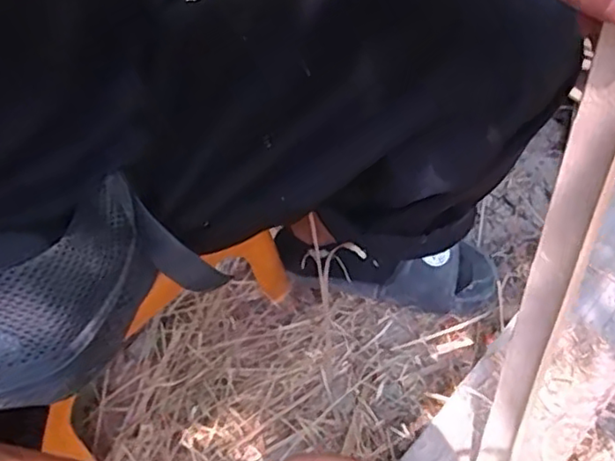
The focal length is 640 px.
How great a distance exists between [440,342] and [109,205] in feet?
1.349

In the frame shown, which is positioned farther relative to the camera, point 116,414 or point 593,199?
point 116,414

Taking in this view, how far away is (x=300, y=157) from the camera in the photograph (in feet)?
1.229

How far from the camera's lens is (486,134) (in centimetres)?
32.8

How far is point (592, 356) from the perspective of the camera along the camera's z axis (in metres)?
0.535

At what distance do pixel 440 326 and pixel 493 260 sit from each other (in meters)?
0.113

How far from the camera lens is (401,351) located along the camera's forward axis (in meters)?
0.687

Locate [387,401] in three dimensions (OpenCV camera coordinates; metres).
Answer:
(0.083, 0.176, 0.654)

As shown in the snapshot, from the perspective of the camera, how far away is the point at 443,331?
26.88 inches

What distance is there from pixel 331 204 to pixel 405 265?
197 millimetres

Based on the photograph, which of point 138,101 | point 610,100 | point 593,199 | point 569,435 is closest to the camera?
point 610,100

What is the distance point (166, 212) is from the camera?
40.5 centimetres

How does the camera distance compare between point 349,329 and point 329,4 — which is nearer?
point 329,4

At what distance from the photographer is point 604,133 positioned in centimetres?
21.9

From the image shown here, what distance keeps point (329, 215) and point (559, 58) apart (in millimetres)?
264

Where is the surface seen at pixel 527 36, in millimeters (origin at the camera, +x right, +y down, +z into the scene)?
(111, -98, 306)

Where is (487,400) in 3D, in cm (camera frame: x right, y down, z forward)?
(15.4, 14.6, 53.1)

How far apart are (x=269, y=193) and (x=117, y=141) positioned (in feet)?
0.312

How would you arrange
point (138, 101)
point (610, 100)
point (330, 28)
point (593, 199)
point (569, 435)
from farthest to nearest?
point (569, 435) → point (138, 101) → point (330, 28) → point (593, 199) → point (610, 100)

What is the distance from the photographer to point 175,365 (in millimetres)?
678

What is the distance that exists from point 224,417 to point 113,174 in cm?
32.9

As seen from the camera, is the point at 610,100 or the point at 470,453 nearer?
the point at 610,100

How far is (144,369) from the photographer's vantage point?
2.245ft
